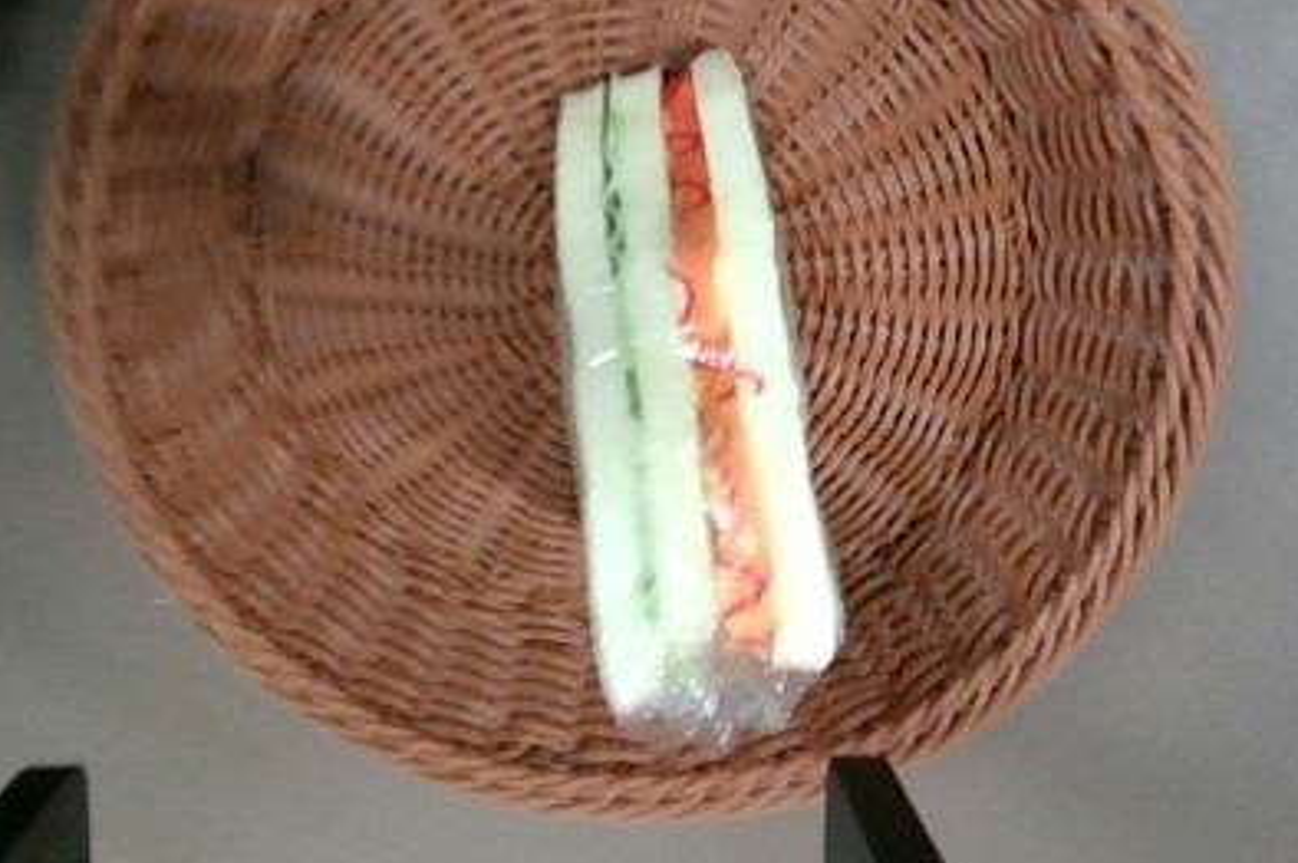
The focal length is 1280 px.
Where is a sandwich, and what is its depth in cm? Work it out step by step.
Pixel: (693, 400)
Edges: (623, 78), (737, 740)
Span in the image = √((737 − 623)² + (740 − 78)²) = 672 px
True span ≈ 15.5 cm
Depth = focal length × true span ÷ span in the image = 1280 × 15.5 ÷ 672 = 29.5 cm
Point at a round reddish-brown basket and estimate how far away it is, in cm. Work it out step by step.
Pixel: (238, 126)
Edges: (47, 251), (1230, 251)
Span in the image = 1230 − 47 = 1183 px
True span ≈ 28.5 cm
Depth = focal length × true span ÷ span in the image = 1280 × 28.5 ÷ 1183 = 30.8 cm
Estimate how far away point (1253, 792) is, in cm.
40.5
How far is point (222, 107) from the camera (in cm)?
33.3
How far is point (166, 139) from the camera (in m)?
0.326
